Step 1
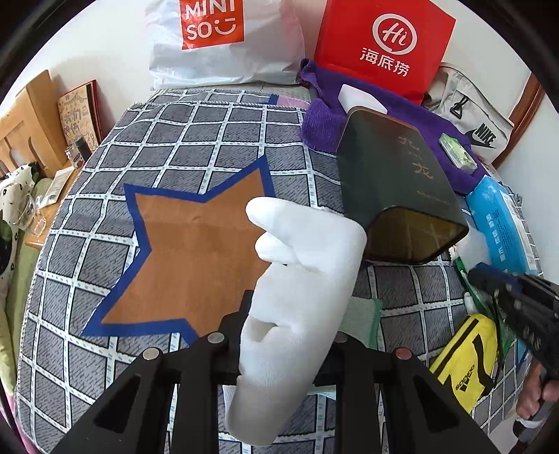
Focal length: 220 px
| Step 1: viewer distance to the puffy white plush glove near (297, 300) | 7.1 cm. |
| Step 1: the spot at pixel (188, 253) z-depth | 13.1 cm. |
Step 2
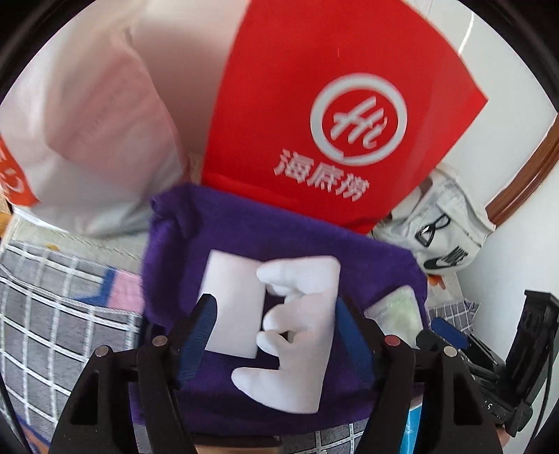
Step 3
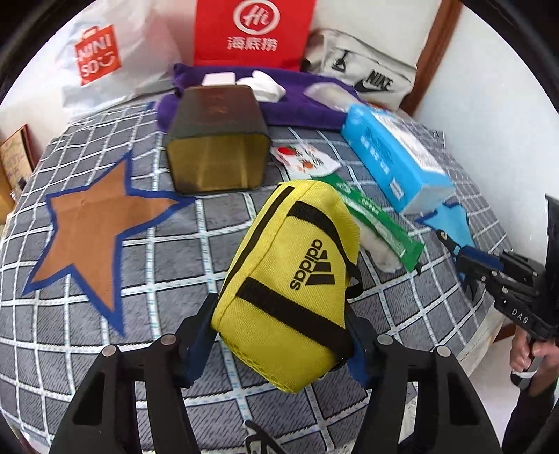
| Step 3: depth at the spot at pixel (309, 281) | 8.9 cm. |
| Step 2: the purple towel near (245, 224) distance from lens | 21.9 cm. |
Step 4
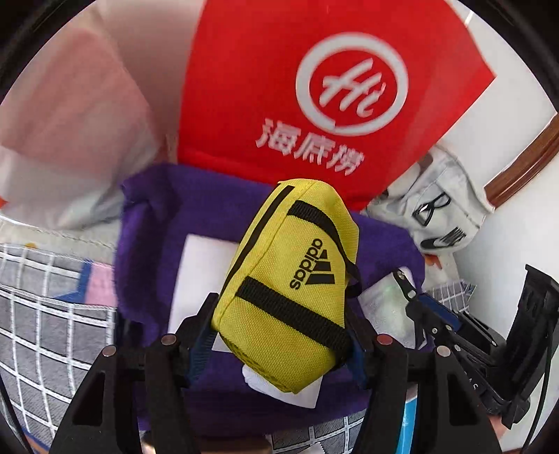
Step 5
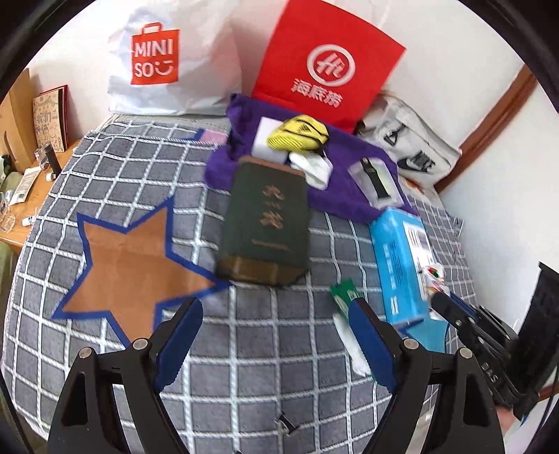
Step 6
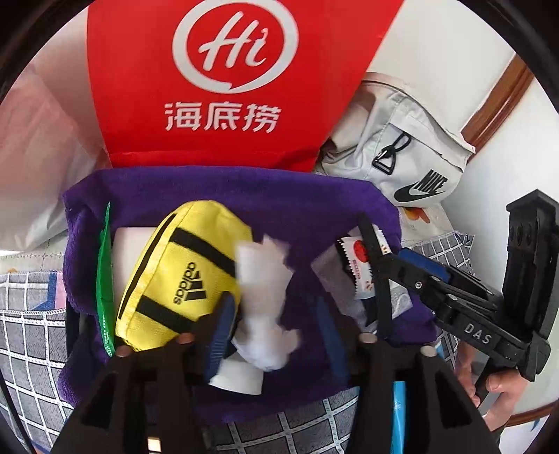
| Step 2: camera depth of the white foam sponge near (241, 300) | 15.8 cm. |
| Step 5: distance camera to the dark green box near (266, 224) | 18.2 cm. |
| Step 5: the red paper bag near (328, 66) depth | 27.4 cm. |
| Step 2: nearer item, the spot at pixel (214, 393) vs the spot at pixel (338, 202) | The spot at pixel (214, 393). |
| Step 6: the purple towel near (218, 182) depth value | 19.8 cm. |
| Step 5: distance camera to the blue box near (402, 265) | 24.1 cm. |
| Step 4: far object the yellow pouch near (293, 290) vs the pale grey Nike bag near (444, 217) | The pale grey Nike bag. |
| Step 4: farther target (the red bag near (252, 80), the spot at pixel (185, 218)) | The spot at pixel (185, 218). |
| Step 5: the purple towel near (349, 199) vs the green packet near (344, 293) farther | The purple towel. |
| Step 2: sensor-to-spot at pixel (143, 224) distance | 17.7 cm. |
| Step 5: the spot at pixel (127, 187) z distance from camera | 21.4 cm. |
